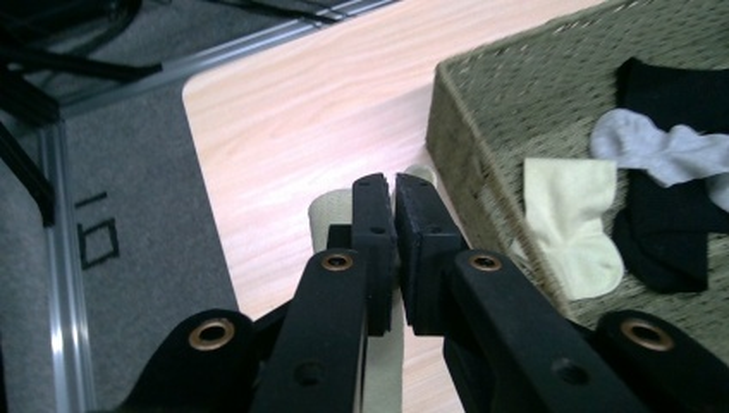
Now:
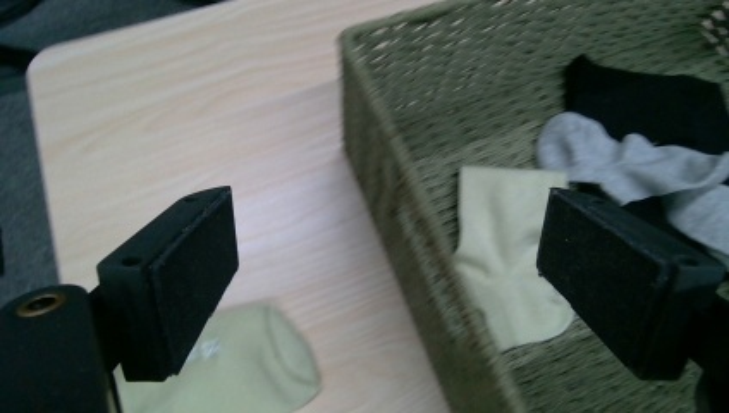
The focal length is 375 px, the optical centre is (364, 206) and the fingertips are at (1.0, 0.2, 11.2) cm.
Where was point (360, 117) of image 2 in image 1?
[449, 125]
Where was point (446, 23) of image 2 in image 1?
[515, 49]
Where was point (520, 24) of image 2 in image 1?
[575, 42]
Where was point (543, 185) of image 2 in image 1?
[595, 172]
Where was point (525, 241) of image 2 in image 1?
[580, 217]
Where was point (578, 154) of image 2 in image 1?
[627, 144]
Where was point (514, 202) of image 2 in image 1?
[571, 186]
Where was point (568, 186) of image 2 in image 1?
[617, 172]
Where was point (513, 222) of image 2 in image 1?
[569, 202]
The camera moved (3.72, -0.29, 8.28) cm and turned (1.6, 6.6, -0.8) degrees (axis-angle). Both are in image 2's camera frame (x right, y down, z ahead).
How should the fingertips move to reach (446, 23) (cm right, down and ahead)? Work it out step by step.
In image 1: (515, 49)
Lens distortion: small
Corrected for the turn = (515, 49) rotated by (-1.6, -6.6, 0.8) degrees = (467, 69)
Shift in y = 69 − 23 = 46 px
Pixels from centre = 69 − 206 = -137 px
Depth = (focal length × move down − pixels from centre × move ahead) ÷ shift = (375 × (-0.29) − (-137) × 8.28) ÷ 46 = (-108.75 − (-1134.36)) ÷ 46 = 1025.61 ÷ 46 = 22.3 cm
Right of the camera ≈ 4.9 cm
Down from the camera ≈ -11.0 cm
From the fingertips = (right, down, depth) − fingertips = (4.9, -11.0, 22.3) − (1.0, 0.2, 11.2) = (3.9, -11.2, 11.1) cm
If I closed now, would that point be between the fingertips? no
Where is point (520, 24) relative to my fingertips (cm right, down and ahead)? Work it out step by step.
In image 1: (575, 42)
Lens distortion: small
Corrected for the turn = (575, 42) rotated by (-1.6, -6.6, 0.8) degrees = (521, 65)
Shift in y = 65 − 24 = 41 px
Pixels from centre = 65 − 206 = -141 px
Depth = (focal length × move down − pixels from centre × move ahead) ÷ shift = (375 × (-0.29) − (-141) × 8.28) ÷ 41 = (-108.75 − (-1167.48)) ÷ 41 = 1058.73 ÷ 41 = 25.8 cm
Right of the camera ≈ 10.9 cm
Down from the camera ≈ -12.7 cm
From the fingertips = (right, down, depth) − fingertips = (10.9, -12.7, 25.8) − (1.0, 0.2, 11.2) = (9.9, -12.9, 14.6) cm
If I closed now, would that point be between the fingertips? no
